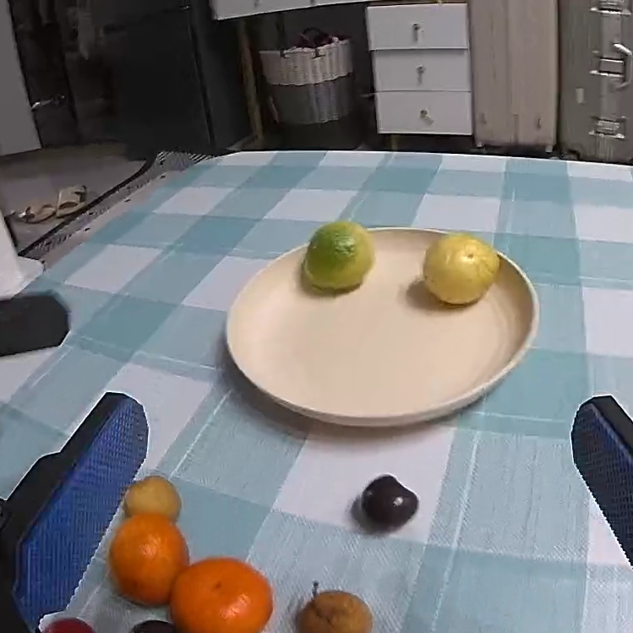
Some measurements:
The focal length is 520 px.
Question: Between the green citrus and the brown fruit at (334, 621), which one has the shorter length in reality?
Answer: The brown fruit.

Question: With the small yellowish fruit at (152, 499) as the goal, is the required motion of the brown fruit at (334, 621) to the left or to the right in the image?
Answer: Left.

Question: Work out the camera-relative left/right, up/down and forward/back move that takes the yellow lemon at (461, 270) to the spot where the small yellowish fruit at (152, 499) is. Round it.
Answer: Left by 17cm / down by 11cm / back by 13cm.

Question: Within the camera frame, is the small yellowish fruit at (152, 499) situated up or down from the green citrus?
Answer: Down.

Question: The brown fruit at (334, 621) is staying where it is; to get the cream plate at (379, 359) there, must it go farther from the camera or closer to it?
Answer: Closer.

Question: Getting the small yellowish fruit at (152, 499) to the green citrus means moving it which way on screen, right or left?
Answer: Right.

